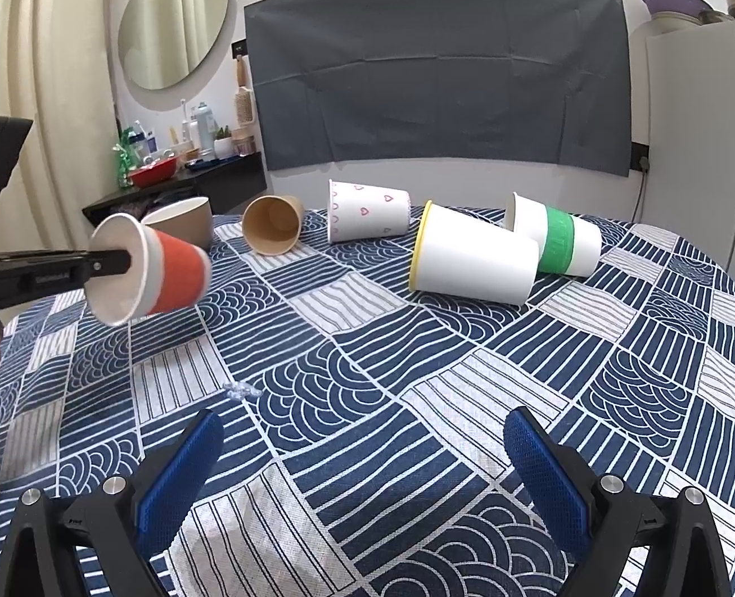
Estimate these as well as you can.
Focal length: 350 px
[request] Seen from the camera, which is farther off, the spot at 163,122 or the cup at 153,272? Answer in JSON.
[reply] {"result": "spot at 163,122"}
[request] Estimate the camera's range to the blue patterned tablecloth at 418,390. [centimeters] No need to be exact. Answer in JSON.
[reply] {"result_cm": 19}
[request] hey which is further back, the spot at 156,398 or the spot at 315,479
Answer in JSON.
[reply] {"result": "spot at 156,398"}
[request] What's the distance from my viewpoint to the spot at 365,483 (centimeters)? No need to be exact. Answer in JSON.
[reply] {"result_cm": 14}
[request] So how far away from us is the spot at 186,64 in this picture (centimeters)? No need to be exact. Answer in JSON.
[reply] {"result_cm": 90}
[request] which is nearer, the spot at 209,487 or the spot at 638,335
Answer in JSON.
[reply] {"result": "spot at 209,487"}
